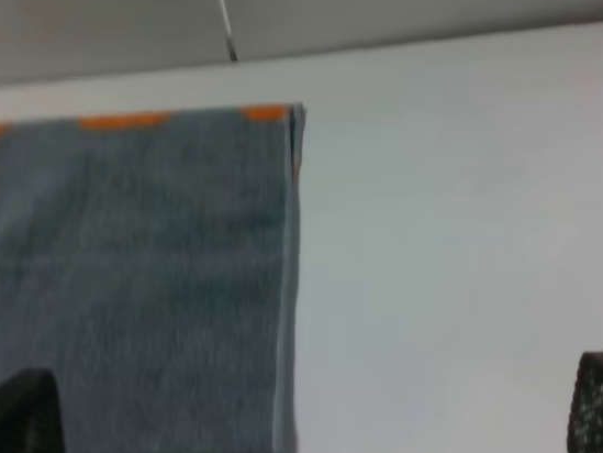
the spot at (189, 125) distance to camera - 0.578 m
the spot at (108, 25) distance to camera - 0.596 m
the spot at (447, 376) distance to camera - 0.426 m
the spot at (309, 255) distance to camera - 0.492 m
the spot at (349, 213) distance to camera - 0.514 m
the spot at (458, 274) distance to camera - 0.472 m
